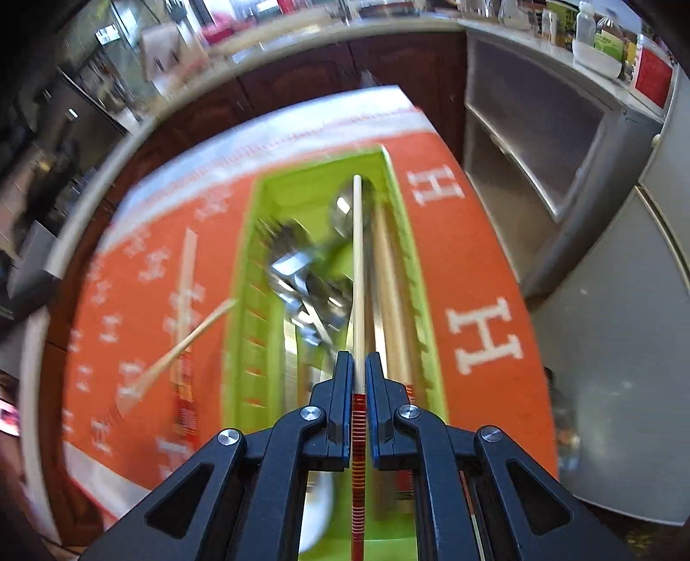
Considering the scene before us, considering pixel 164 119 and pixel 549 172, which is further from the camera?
pixel 164 119

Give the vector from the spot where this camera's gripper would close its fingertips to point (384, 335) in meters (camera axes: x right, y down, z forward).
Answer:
(0.017, -0.010, 0.046)

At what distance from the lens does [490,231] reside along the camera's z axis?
0.203 meters

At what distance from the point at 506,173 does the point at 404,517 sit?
2.694 ft

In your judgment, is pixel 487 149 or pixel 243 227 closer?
pixel 243 227

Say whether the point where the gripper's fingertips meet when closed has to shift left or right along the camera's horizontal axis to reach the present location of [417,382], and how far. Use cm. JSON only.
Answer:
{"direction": "right", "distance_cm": 3.6}

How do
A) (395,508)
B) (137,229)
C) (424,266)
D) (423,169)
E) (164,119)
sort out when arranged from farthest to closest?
(164,119) → (137,229) → (423,169) → (424,266) → (395,508)

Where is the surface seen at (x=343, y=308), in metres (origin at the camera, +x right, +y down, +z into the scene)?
(-0.010, 0.009, 0.186)

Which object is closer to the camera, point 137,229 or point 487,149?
point 137,229

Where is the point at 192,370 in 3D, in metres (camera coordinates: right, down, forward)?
(-0.151, 0.069, 0.201)

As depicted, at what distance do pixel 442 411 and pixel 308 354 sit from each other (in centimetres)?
10.5

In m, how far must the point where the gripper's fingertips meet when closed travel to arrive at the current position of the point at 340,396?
0.041

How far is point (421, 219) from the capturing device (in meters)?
0.221

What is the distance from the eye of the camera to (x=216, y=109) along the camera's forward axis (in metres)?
0.644

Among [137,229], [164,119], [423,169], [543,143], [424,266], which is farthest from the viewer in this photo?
[164,119]

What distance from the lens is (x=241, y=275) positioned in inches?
6.71

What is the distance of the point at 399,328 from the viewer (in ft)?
0.573

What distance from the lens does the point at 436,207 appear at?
0.224 metres

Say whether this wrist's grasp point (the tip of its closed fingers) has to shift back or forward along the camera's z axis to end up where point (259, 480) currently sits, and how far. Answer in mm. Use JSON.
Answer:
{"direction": "back", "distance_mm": 78}

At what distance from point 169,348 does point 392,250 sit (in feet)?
0.777

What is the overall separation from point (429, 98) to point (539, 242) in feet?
2.020

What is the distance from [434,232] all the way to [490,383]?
0.422ft

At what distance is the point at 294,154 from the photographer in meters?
0.308

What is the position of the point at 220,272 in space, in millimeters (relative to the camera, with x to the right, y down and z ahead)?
(-139, -23, 242)

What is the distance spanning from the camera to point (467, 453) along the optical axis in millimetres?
64

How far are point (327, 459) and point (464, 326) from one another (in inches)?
5.49

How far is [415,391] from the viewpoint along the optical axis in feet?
0.508
